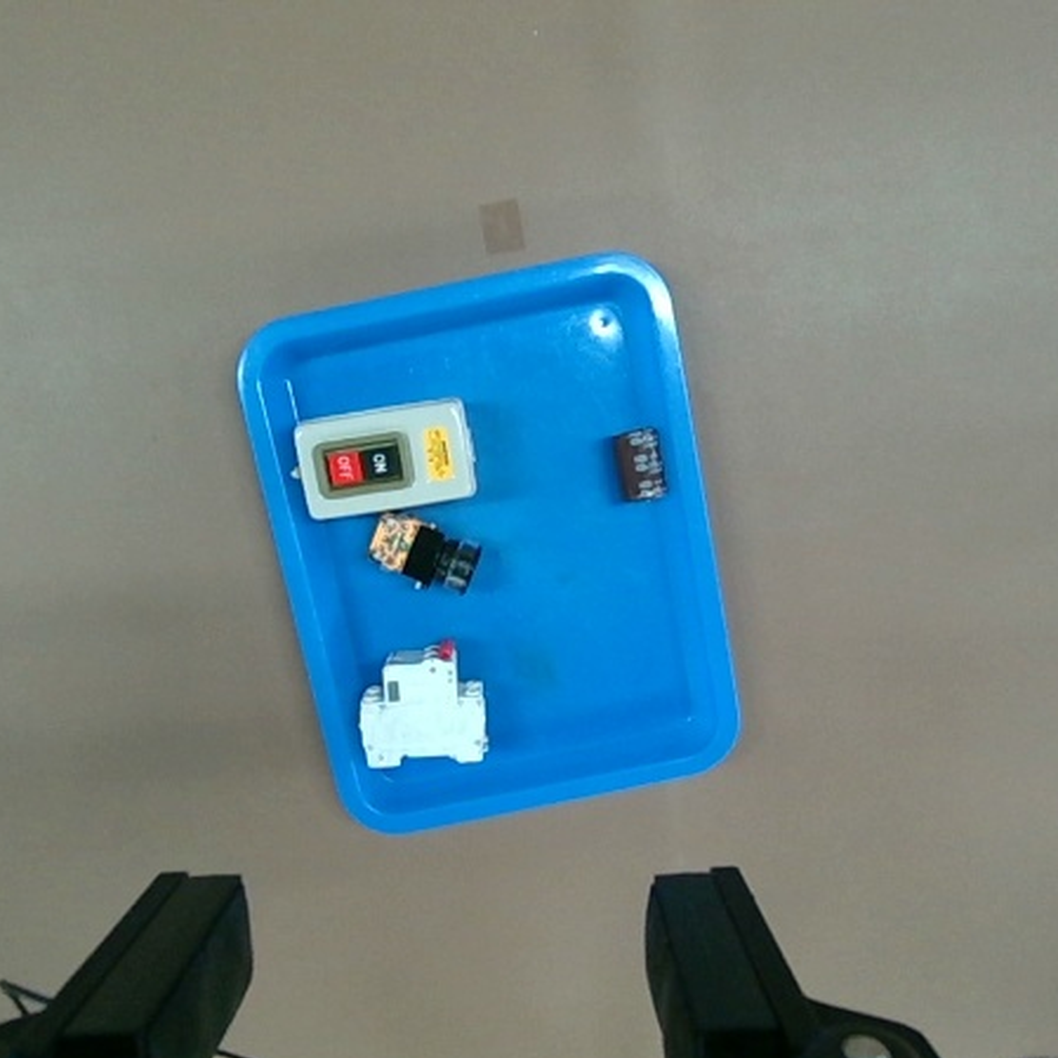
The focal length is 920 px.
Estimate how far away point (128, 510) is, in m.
0.580
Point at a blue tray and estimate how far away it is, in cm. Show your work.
Position in the image: (590, 635)
Endpoints: (442, 286), (549, 803)
Size in pixels = sqrt((549 - 442)^2 + (803 - 286)^2) = 528 px
Physical size ≈ 33.3 cm
Distance from the camera = focal length * physical size / size in pixels = 920 * 33.3 / 528 = 58.0 cm
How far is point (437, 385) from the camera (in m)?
0.571
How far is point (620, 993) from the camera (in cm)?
65.7
